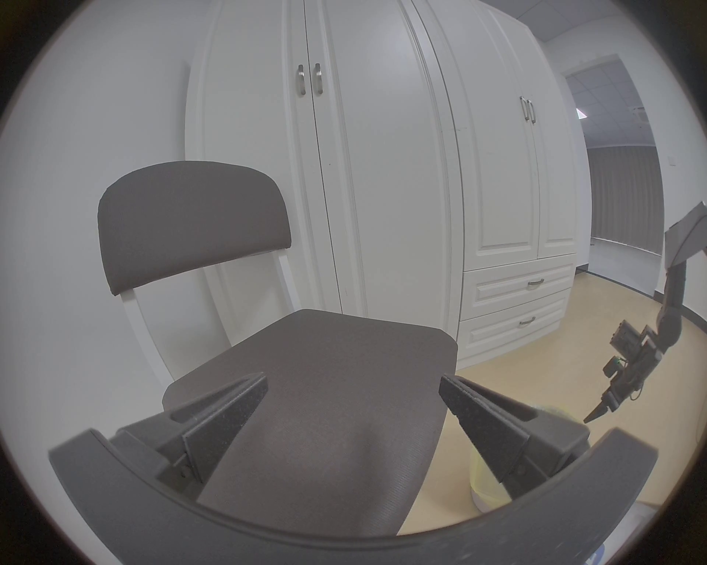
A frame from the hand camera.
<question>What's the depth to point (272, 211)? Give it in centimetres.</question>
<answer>Seen from the camera, point (272, 211) lies at a depth of 40.1 cm.</answer>
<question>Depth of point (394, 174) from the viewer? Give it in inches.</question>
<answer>Looking through the camera, point (394, 174) is about 18.1 in away.</answer>
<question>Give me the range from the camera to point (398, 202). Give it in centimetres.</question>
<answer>The camera is separated from point (398, 202) by 48.5 cm.</answer>
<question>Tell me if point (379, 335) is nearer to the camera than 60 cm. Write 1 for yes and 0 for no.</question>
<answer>1</answer>
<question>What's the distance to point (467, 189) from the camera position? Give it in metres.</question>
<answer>Point (467, 189) lies at roughly 0.485 m from the camera.</answer>
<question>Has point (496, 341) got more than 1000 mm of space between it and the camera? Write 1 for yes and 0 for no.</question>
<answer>0</answer>
